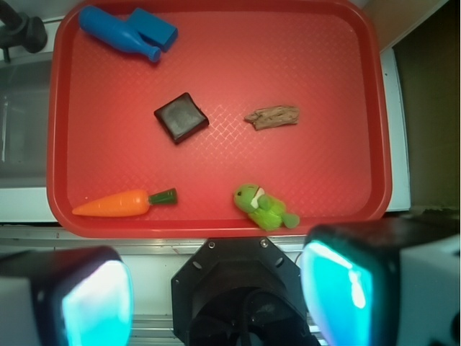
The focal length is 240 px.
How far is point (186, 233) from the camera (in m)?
0.273
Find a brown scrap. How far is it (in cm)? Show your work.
Position in the image: (273, 117)
Opposite edges: (245, 121), (298, 113)
Size in the image = √((298 - 245)² + (121 - 113)²) = 54 px
Physical size ≈ 6.5 cm
Distance = focal length × physical size / size in the image = 240 × 6.5 / 54 = 28.9 cm
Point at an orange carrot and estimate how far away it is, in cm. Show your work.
Position in the image: (123, 204)
Opposite edges: (76, 208), (176, 198)
Size in the image = √((176 - 76)² + (208 - 198)²) = 100 px
Physical size ≈ 11.8 cm
Distance = focal length × physical size / size in the image = 240 × 11.8 / 100 = 28.3 cm
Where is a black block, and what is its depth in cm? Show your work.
Position in the image: (181, 117)
Opposite edges: (164, 128), (198, 107)
Size in the image = √((198 - 164)² + (128 - 107)²) = 40 px
Physical size ≈ 4.5 cm
Distance = focal length × physical size / size in the image = 240 × 4.5 / 40 = 27.0 cm
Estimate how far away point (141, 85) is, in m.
0.292
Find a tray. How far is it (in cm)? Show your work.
Position in the image: (324, 72)
Opposite edges: (49, 119), (386, 119)
Size in the image = 386 - 49 = 337 px
Physical size ≈ 41.7 cm
Distance = focal length × physical size / size in the image = 240 × 41.7 / 337 = 29.7 cm
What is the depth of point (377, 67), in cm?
29.4
